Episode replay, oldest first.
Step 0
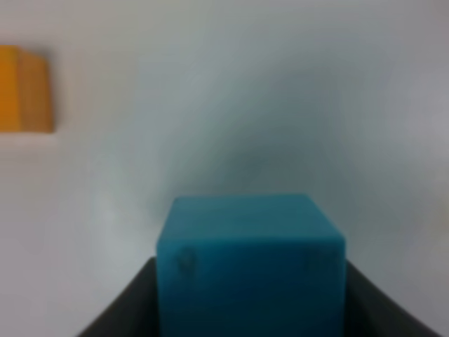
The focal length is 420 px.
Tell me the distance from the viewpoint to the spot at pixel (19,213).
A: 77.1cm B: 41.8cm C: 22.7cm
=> C
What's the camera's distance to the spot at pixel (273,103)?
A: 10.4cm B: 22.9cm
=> B
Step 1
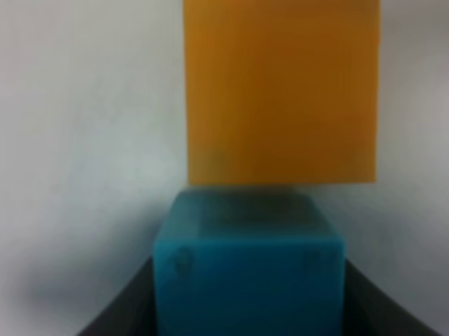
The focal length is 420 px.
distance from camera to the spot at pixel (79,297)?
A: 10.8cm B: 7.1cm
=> A
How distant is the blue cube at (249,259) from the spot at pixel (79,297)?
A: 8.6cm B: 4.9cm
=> B
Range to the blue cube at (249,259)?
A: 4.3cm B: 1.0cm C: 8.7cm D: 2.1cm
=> C
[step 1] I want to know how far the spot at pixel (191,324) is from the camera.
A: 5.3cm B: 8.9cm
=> B
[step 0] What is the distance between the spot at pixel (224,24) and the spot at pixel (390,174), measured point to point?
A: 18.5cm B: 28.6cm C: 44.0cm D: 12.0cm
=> D
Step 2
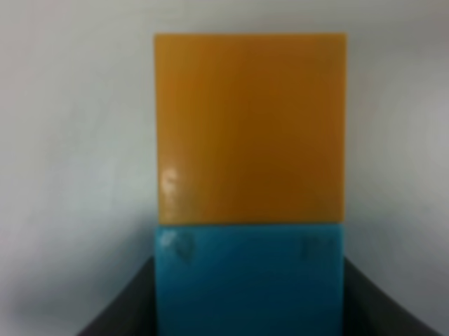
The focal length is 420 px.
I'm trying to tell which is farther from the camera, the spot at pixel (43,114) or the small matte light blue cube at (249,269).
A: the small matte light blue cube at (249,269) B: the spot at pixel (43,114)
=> B
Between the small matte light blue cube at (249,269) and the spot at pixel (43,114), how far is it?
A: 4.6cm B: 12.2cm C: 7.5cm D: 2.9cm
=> C
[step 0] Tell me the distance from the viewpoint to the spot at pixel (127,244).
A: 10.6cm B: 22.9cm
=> B
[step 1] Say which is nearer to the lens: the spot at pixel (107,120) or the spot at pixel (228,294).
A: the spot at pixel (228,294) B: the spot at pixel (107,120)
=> A
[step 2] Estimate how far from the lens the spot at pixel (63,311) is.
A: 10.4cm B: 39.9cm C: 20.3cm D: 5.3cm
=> A
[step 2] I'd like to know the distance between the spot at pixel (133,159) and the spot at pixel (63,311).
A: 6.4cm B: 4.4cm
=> B
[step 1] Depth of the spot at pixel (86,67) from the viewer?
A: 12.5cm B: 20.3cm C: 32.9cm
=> A
